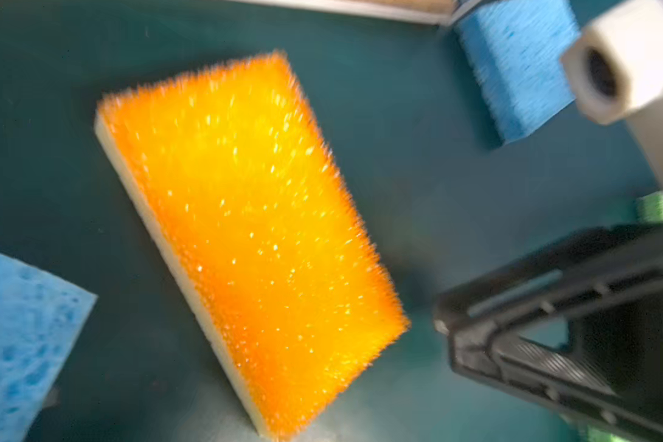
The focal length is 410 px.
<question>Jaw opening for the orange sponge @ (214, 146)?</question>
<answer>2.7 inches</answer>
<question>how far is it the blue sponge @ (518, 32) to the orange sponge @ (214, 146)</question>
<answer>9.0 inches</answer>
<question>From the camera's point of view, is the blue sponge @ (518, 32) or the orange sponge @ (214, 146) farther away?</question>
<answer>The blue sponge</answer>
